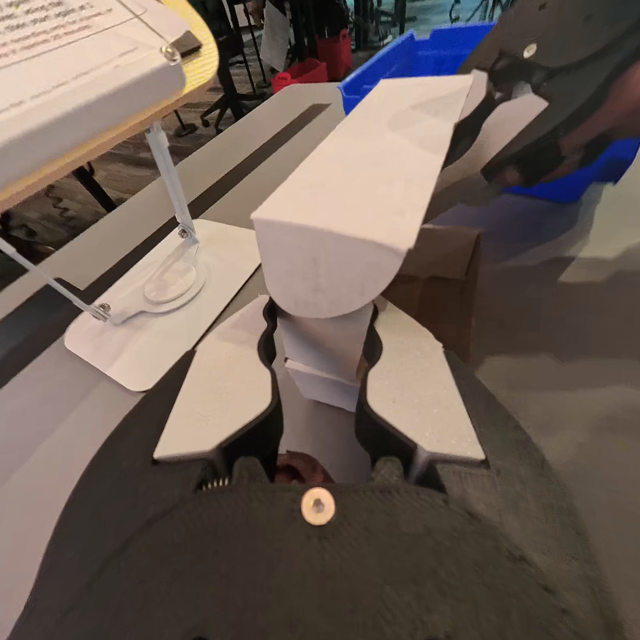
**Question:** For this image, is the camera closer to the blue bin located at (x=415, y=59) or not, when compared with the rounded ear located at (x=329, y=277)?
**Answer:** no

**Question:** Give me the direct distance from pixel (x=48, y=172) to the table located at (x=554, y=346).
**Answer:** roughly 369 millimeters

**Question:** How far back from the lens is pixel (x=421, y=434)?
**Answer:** roughly 65 millimeters

